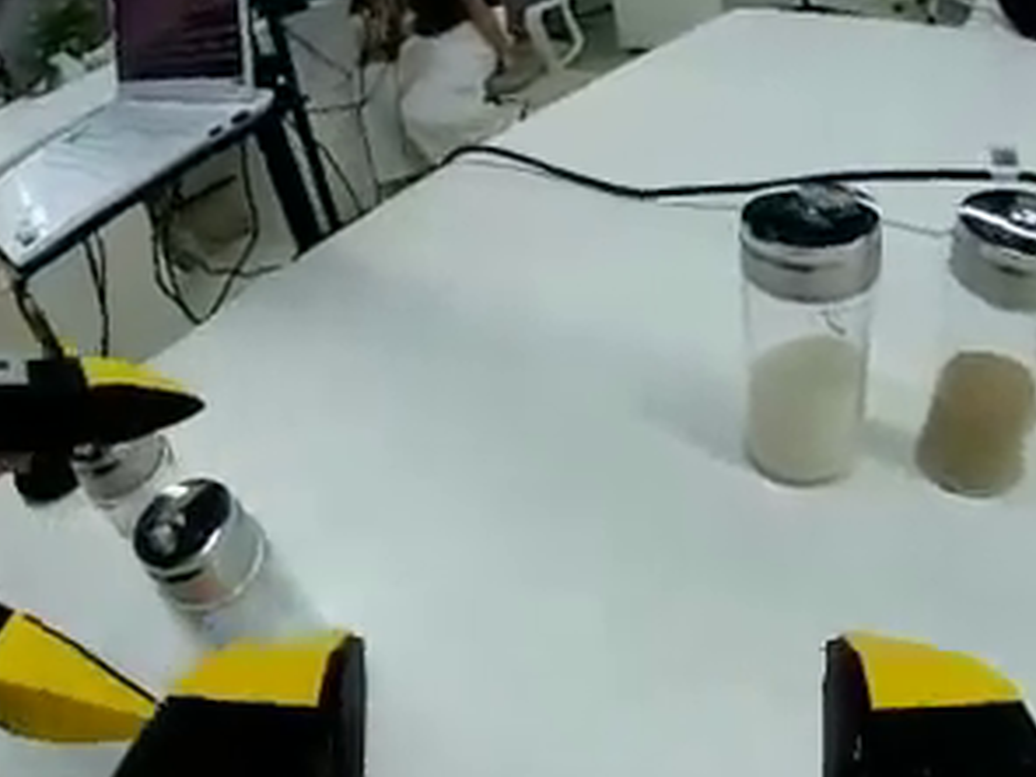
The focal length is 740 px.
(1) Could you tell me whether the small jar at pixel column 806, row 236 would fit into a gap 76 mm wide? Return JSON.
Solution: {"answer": true}
